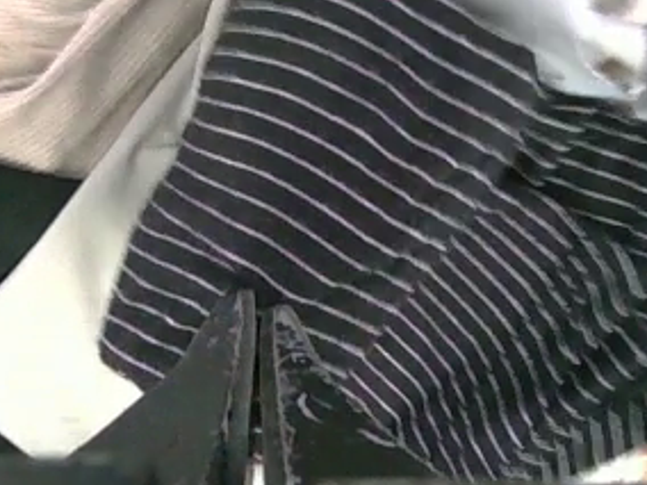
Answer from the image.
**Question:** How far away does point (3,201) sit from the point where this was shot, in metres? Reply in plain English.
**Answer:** The z-distance from the camera to point (3,201) is 0.206 metres.

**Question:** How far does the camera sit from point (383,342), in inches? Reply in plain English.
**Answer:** Looking through the camera, point (383,342) is about 8.0 inches away.

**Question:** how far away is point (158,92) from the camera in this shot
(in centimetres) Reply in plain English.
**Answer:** Seen from the camera, point (158,92) lies at a depth of 21.0 centimetres.

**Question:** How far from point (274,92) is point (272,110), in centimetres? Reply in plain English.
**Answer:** As the crow flies, point (272,110) to point (274,92) is 0.4 centimetres.

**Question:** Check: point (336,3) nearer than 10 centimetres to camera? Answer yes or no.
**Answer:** No.

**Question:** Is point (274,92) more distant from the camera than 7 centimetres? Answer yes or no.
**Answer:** Yes.

